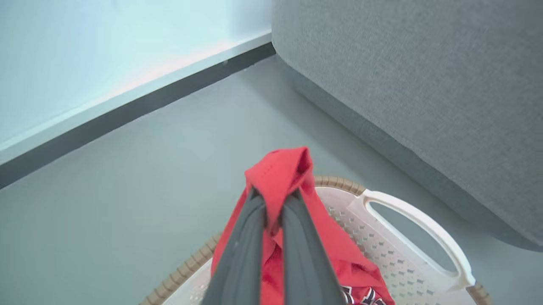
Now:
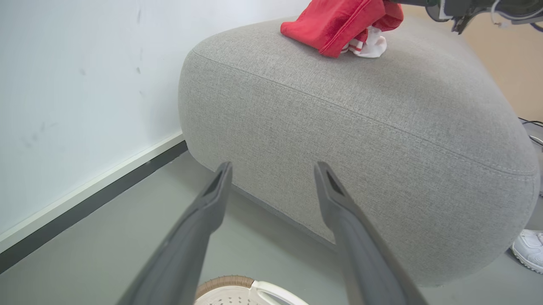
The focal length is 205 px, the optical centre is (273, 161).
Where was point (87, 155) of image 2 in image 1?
[169, 36]
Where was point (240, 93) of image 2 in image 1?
out of view
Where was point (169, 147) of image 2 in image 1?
[251, 48]
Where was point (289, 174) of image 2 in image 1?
[430, 70]
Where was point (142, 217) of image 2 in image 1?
[217, 119]
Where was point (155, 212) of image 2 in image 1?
[230, 116]
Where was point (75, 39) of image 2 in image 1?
out of view
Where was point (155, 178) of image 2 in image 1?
[229, 84]
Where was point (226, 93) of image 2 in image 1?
out of view
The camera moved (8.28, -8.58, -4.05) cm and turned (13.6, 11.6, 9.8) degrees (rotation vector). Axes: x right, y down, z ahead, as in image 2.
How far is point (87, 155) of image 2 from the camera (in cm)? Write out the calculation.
In image 1: (169, 36)
Lens distortion: too large to triangulate
Depth by eye ≈ 38.5 cm
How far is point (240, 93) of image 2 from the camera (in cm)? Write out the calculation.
In image 1: out of view, so can't triangulate
Depth by eye ≈ 29.6 cm
